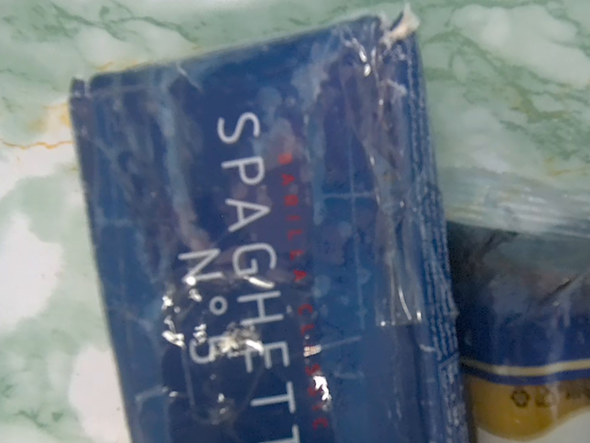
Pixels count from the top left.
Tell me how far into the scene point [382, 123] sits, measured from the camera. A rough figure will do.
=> Roughly 9 cm.
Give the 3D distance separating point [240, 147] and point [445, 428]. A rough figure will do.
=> approx 7 cm
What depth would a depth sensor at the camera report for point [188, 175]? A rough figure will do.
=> Roughly 10 cm.
